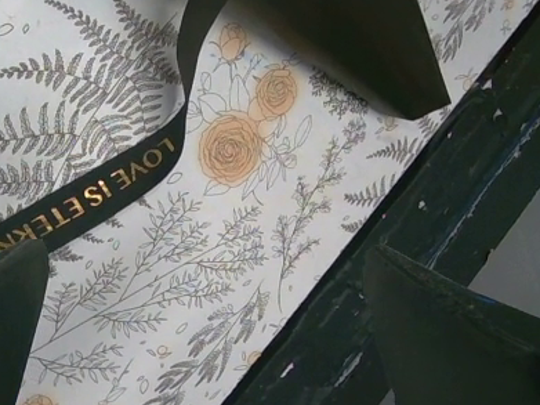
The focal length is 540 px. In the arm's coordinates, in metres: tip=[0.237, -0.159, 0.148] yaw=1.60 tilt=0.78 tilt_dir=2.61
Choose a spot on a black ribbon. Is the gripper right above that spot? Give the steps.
Black ribbon: pixel (79, 205)
Where the gripper would land: (79, 169)
Offset right in the picture ≈ -0.001 m
Offset up in the picture ≈ -0.017 m
Picture right, in the arm's axes = (cos(yaw), sin(yaw)) = (cos(1.60), sin(1.60)) = (-0.029, 1.000)
Picture up, in the arm's axes = (-sin(yaw), cos(yaw)) = (-1.000, -0.029)
Move = offset right × picture right + offset up × picture up = -0.001 × (-0.029, 1.000) + (-0.017) × (-1.000, -0.029) = (0.017, -0.001) m
Target = tip + move = (0.237, -0.159) + (0.017, -0.001) = (0.254, -0.160) m
Length of the move = √(0.017² + (-0.001)²) = 0.017 m
Lined up (within 0.02 m)? 0.017 < 0.02, so yes
